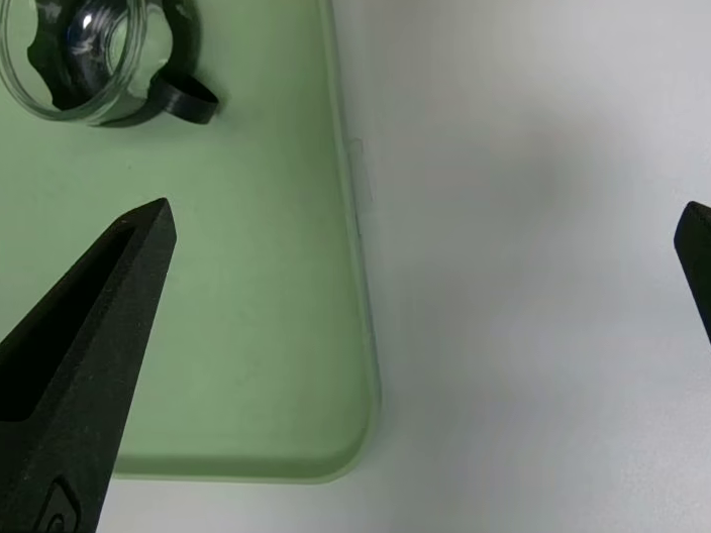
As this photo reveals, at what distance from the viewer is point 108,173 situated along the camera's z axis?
31.9 cm

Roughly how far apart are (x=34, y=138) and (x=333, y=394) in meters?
0.202

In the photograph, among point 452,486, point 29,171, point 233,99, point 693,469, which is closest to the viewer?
point 693,469

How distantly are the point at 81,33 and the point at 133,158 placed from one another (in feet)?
0.198

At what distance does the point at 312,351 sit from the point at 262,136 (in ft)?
0.317

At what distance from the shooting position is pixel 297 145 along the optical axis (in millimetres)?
282

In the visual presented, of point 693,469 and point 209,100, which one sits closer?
point 693,469

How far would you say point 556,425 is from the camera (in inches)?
9.92

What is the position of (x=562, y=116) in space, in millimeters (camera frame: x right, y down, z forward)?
(77, -56, 243)

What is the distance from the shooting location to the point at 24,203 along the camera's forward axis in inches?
13.41

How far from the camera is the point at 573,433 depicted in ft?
0.820

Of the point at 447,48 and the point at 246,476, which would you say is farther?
the point at 246,476

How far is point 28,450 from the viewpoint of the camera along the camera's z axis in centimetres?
6.8

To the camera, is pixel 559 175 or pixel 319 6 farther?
pixel 319 6

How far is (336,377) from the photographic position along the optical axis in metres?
0.283

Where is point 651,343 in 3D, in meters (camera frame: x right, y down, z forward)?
(0.108, 0.028, 0.237)

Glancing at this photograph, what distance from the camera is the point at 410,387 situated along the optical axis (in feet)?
0.896

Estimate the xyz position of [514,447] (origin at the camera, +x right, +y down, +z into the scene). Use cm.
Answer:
(6.3, 7.1, 25.9)

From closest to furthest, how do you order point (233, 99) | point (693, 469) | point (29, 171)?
1. point (693, 469)
2. point (233, 99)
3. point (29, 171)

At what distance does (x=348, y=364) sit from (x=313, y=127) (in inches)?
4.03

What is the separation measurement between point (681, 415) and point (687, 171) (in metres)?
0.088

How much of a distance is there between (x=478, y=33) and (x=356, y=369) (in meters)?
0.145

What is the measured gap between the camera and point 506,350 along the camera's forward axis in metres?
0.257
